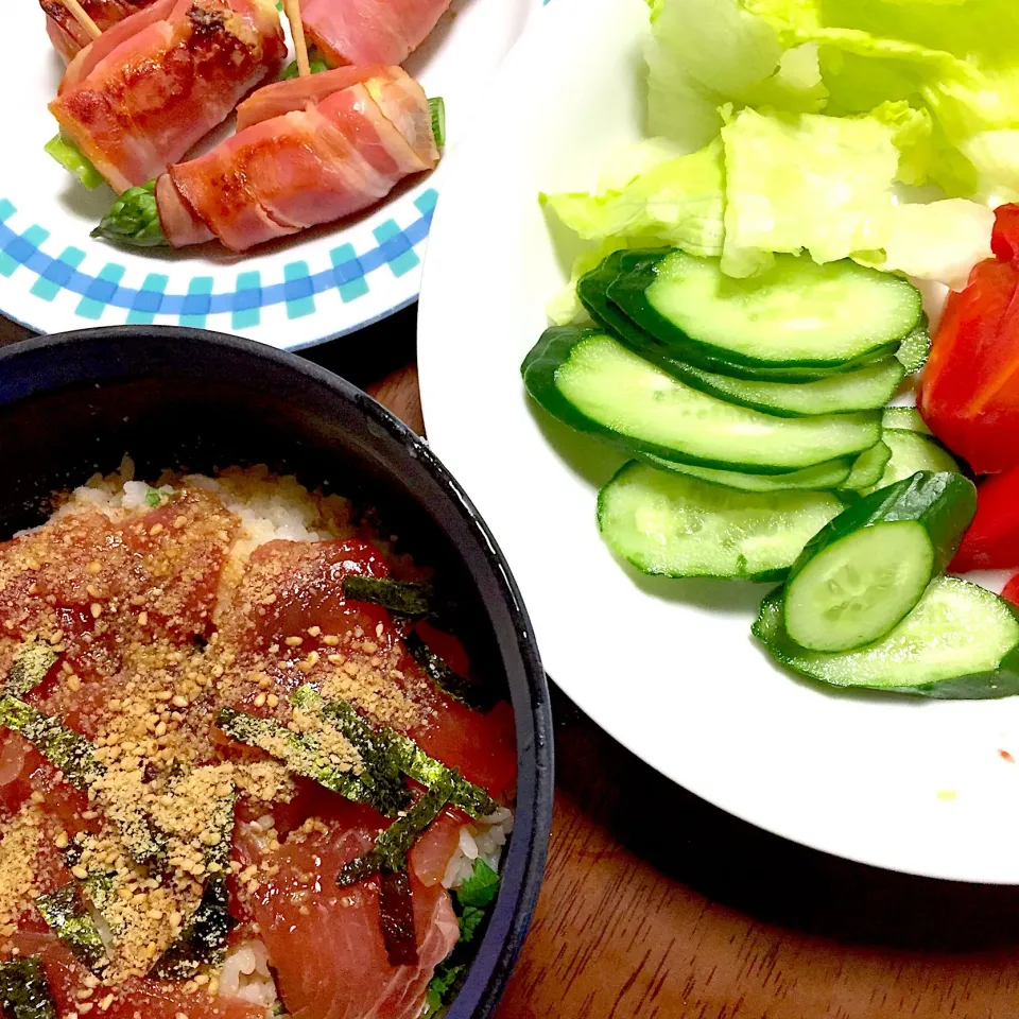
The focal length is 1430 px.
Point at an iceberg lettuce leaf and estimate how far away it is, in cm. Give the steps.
Location: (805, 188)
Edge pixels: (726, 211), (898, 160)
Size in the image = √((898 - 726)² + (211 - 160)²) = 179 px
Actual size ≈ 3.7 cm
Depth = focal length × actual size / size in the image = 1430 × 3.7 / 179 = 29.6 cm
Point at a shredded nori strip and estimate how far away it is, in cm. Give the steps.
Location: (397, 752)
Edge pixels: (297, 690), (495, 811)
Size in the image = √((495 - 297)² + (811 - 690)²) = 232 px
Actual size ≈ 4.2 cm
Depth = focal length × actual size / size in the image = 1430 × 4.2 / 232 = 25.9 cm
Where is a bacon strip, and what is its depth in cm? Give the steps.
Location: (300, 166)
Edge pixels: (162, 223), (428, 115)
Size in the image = √((428 - 162)² + (223 - 115)²) = 287 px
Actual size ≈ 7.1 cm
Depth = focal length × actual size / size in the image = 1430 × 7.1 / 287 = 35.4 cm
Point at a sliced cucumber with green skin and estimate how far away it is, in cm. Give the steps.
Location: (675, 410)
Edge pixels: (522, 368), (866, 448)
Size in the image = √((866 - 522)² + (448 - 368)²) = 353 px
Actual size ≈ 7.0 cm
Depth = focal length × actual size / size in the image = 1430 × 7.0 / 353 = 28.4 cm
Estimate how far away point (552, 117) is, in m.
0.294
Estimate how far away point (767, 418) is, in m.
0.286
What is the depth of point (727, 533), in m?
0.289
